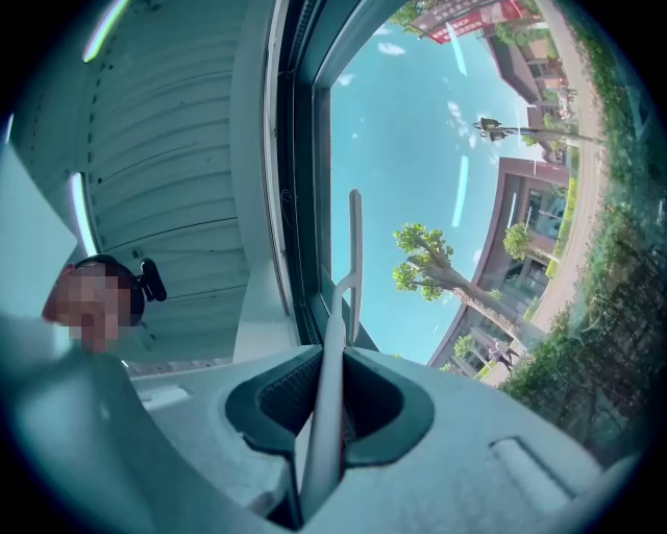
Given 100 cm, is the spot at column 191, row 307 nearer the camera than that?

No

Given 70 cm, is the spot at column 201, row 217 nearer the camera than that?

No

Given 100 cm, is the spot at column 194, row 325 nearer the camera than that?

No

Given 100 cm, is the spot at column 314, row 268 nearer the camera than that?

Yes

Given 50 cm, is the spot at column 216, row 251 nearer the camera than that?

No

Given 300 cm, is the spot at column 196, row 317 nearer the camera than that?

Yes

